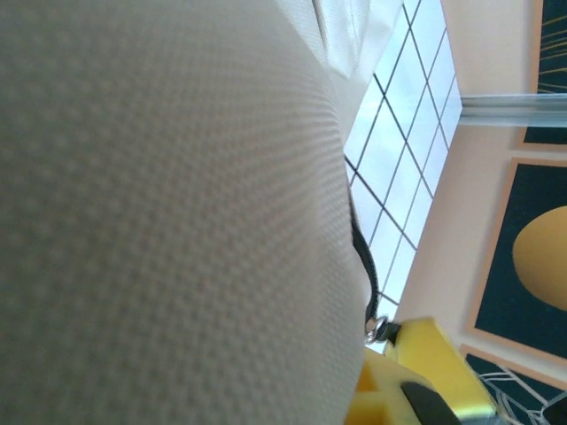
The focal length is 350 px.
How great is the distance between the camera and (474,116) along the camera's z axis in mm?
693

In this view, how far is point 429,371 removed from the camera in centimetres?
13.8

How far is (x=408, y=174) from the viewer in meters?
0.51

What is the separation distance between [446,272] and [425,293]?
0.176 ft

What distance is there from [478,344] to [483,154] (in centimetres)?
35.0

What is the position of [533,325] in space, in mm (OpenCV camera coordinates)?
(392, 173, 540)

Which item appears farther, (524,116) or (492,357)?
(524,116)

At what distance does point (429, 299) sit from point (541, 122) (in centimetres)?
38.2

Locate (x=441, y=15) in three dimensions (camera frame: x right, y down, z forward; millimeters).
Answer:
(229, -285, 497)

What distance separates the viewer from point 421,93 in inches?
19.38

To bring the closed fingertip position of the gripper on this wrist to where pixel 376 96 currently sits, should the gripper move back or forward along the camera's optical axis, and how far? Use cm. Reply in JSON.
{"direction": "forward", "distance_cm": 29.8}

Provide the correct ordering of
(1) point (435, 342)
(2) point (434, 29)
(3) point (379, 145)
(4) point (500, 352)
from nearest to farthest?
(1) point (435, 342) → (3) point (379, 145) → (2) point (434, 29) → (4) point (500, 352)

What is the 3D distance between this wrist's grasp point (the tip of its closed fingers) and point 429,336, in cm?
8.2

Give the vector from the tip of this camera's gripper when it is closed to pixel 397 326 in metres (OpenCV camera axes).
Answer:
(0.049, 0.015, 0.059)

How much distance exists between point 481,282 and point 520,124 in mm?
309

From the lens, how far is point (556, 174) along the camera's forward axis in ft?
1.96

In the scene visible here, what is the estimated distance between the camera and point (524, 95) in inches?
24.93

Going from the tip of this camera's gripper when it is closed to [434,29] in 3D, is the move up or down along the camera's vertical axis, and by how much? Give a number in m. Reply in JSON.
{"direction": "up", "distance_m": 0.294}

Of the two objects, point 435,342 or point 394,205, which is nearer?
point 435,342

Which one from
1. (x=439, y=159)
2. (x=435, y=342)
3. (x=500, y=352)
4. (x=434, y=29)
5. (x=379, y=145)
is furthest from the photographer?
(x=439, y=159)

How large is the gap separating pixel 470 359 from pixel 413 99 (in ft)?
1.38

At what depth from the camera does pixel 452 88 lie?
599 millimetres

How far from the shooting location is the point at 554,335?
1.722 ft

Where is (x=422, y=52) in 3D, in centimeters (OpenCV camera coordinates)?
(18.9, -21.8, 46.7)

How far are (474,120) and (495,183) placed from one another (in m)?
0.14

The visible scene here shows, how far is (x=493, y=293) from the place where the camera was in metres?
0.58

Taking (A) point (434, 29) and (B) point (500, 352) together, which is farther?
(B) point (500, 352)
